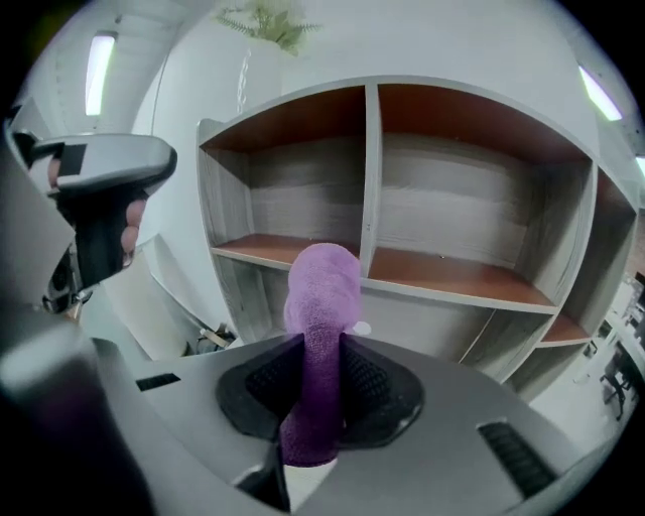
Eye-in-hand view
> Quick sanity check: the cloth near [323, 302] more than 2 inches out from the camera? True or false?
True.
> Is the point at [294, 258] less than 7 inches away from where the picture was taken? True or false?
False.
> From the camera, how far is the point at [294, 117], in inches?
I'd estimate 6.4 inches.
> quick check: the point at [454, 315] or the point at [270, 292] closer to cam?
The point at [454, 315], I think.
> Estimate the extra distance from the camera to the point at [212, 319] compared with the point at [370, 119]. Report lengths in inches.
by 25.9 inches
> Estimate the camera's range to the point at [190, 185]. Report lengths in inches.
That's 17.2 inches.
